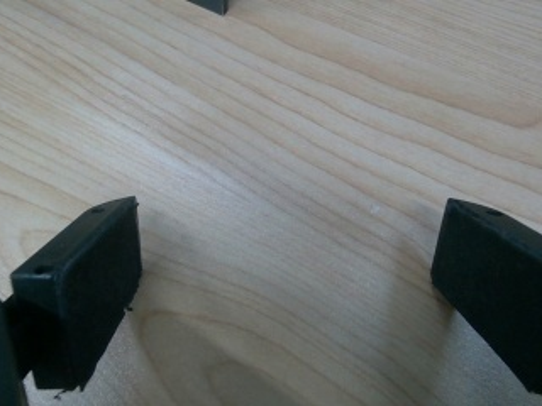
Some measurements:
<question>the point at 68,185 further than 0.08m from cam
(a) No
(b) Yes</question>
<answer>(b) Yes</answer>
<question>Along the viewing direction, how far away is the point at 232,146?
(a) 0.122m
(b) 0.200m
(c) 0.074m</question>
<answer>(a) 0.122m</answer>
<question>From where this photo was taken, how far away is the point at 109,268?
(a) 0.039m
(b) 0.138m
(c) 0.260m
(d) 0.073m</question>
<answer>(d) 0.073m</answer>
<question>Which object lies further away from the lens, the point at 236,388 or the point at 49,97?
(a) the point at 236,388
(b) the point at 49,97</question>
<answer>(b) the point at 49,97</answer>
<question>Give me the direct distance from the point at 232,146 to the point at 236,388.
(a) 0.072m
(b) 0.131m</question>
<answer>(a) 0.072m</answer>
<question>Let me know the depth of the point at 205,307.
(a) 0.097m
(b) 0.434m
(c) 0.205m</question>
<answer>(a) 0.097m</answer>
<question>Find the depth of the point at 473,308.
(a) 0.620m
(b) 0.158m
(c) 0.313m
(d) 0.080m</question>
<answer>(d) 0.080m</answer>
